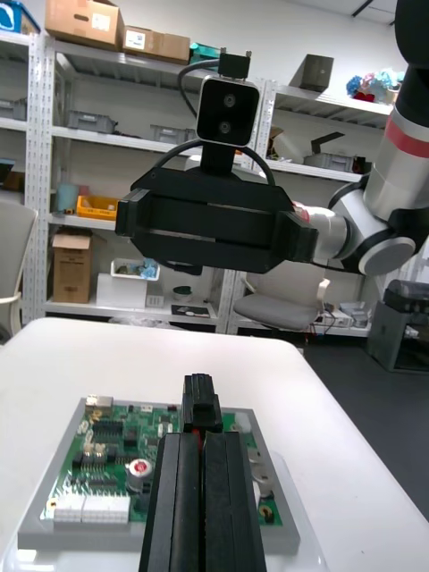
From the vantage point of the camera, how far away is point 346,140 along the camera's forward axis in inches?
120.31

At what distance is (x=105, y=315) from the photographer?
2836 mm

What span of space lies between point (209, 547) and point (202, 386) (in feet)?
0.197

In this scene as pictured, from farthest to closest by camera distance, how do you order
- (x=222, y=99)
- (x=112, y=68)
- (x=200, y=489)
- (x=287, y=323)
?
(x=112, y=68) > (x=287, y=323) > (x=222, y=99) > (x=200, y=489)

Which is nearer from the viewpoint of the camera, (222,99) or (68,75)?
(222,99)

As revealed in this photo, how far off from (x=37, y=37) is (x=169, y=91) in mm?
976

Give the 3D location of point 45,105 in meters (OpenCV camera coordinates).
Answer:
(-1.129, -1.216, 2.355)

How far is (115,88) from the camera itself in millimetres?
2778

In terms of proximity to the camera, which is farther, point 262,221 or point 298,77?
point 298,77

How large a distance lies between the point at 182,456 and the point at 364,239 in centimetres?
40.8

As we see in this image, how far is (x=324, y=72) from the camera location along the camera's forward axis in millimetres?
2390

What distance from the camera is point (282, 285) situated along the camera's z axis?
2.475 m

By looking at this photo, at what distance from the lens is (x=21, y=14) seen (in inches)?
89.06

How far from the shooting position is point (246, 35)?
2.768m

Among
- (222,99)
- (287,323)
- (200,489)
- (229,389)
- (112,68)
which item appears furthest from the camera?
(112,68)

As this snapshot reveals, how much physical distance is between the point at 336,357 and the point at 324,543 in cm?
257.5

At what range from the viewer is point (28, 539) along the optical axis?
0.229 metres

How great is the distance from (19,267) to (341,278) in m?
2.952

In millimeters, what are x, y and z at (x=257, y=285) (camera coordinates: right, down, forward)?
(341, 6, 2595)

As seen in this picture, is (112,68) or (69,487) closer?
(69,487)

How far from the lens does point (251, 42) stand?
278.4cm

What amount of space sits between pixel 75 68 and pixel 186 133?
1.013 metres

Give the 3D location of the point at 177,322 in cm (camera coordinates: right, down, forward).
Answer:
(-28.8, 31.7, 296.8)
